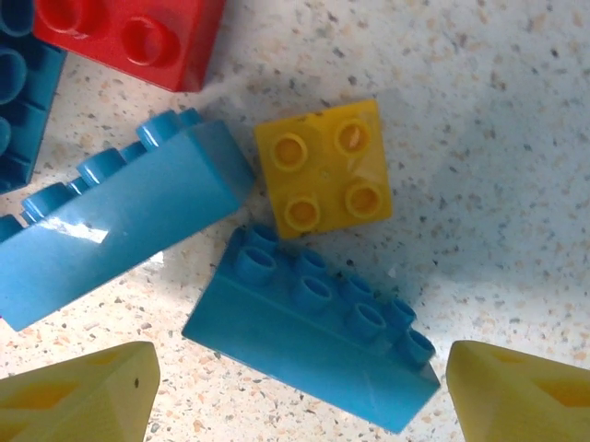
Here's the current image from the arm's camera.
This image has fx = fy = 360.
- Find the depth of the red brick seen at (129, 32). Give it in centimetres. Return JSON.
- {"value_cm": 7.1}
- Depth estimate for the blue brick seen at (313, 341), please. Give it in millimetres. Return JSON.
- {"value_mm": 86}
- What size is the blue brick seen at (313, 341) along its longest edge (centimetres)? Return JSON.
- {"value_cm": 6.3}
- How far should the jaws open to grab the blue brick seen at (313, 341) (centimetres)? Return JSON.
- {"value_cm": 3.7}
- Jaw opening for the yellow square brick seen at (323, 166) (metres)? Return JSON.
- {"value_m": 0.031}
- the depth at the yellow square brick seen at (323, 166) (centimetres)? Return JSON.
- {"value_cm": 9.3}
